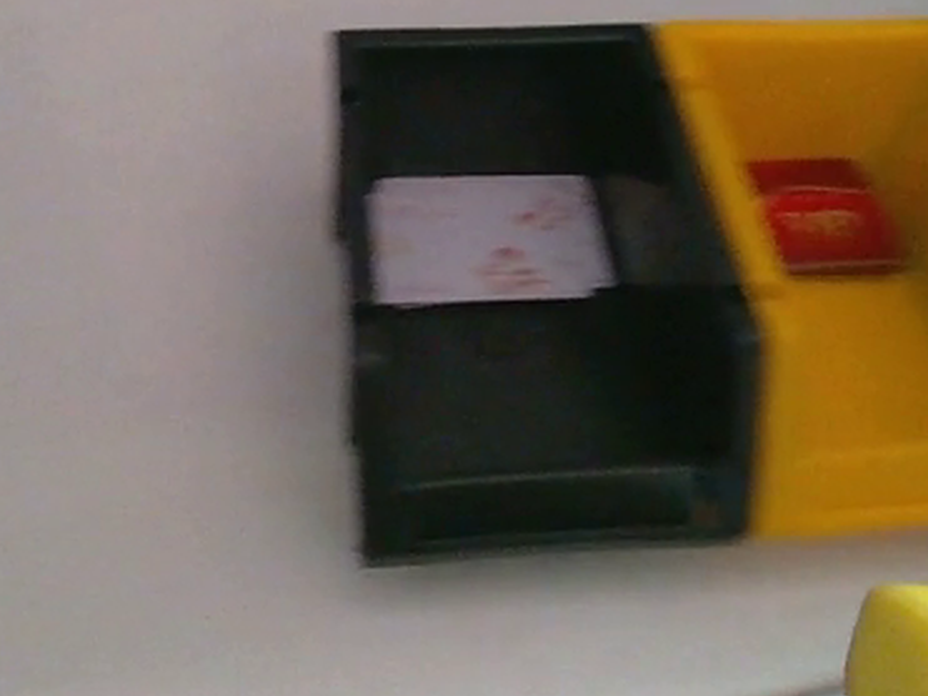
- If the arm adds an item to the left end of the row formed by the red card seen at x=824, y=214 and the white card seen at x=489, y=239, which one does it go next to, the white card seen at x=489, y=239 or the red card seen at x=824, y=214?
= the white card
- To find the red card seen at x=824, y=214 in the image after spotting the white card seen at x=489, y=239, should I look left or right?
= right
